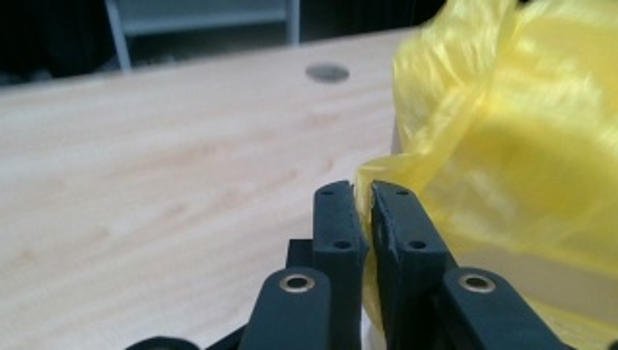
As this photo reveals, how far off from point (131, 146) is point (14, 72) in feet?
5.996

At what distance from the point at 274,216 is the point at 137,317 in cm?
10.4

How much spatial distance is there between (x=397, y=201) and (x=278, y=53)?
0.451m

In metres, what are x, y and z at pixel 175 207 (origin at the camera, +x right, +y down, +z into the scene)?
(-0.089, 0.022, 0.285)

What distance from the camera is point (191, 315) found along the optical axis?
21.7cm

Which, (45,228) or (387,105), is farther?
(387,105)

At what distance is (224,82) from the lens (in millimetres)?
443

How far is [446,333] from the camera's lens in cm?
7.0

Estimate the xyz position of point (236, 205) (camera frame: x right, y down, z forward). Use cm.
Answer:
(-4.9, 2.1, 28.9)

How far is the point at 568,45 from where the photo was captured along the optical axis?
0.143 meters

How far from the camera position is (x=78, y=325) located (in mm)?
210

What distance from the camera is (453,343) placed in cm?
6.8

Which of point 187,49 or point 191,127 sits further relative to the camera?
point 187,49

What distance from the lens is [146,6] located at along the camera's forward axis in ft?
5.518

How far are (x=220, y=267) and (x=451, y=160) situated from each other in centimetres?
16.0

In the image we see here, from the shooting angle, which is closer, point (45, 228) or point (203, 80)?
point (45, 228)

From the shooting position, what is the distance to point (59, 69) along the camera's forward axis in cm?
178.5
